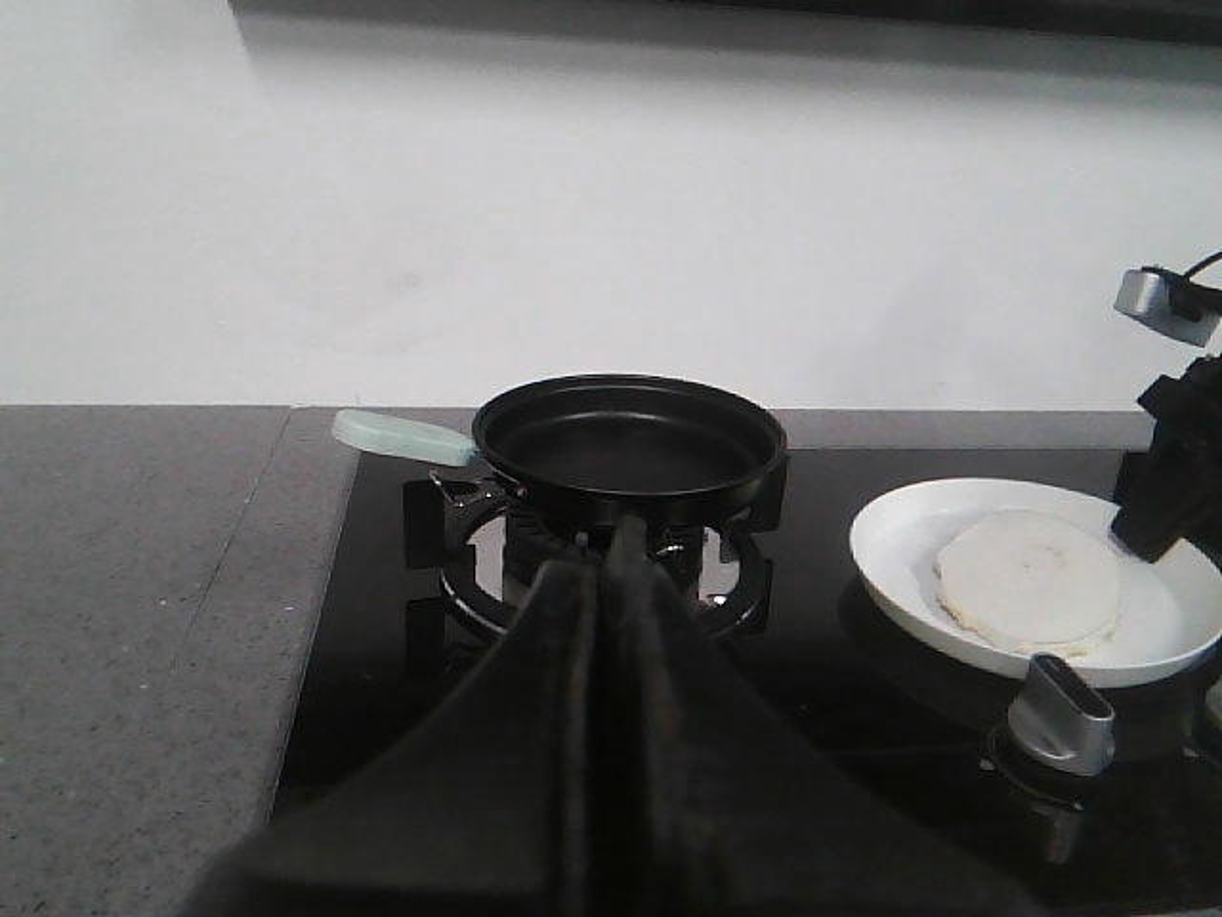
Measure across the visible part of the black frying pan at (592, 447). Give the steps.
Physical span ≈ 20.9 cm
Edges: (365, 449), (785, 449)
Apparent span = 785 - 365 = 420 px
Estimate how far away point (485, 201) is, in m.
0.702
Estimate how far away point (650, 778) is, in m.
0.074
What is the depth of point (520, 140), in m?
0.686
